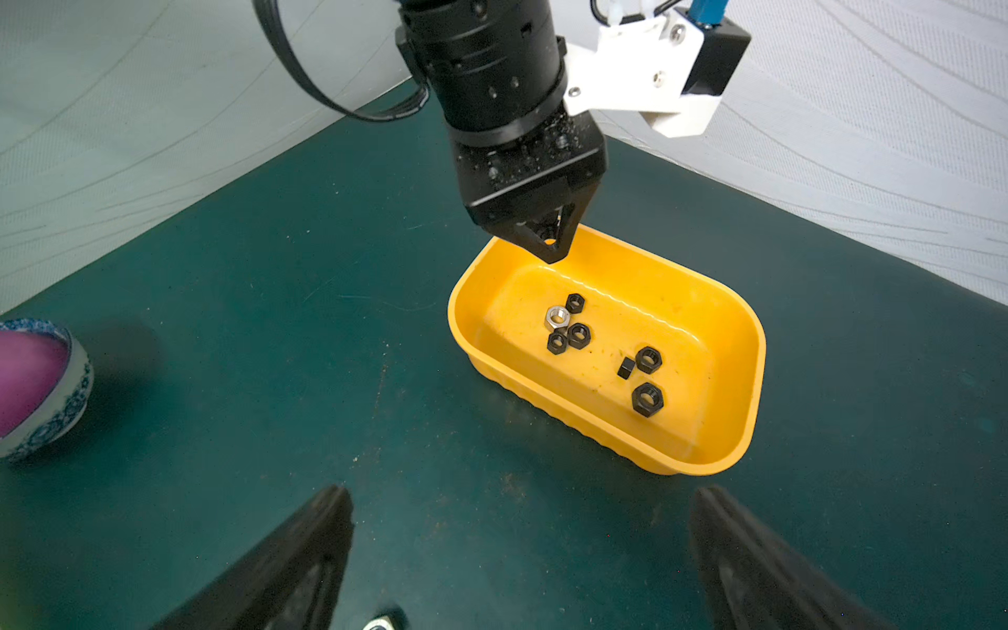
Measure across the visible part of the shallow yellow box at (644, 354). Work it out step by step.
Actual size ≈ 25.2 cm
Edge pixels: (476, 258), (755, 418)
Apparent size = √((755 - 476)² + (418 - 258)²) = 322 px
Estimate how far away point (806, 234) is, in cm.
46.1
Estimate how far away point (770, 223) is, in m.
0.468
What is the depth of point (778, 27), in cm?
38.0
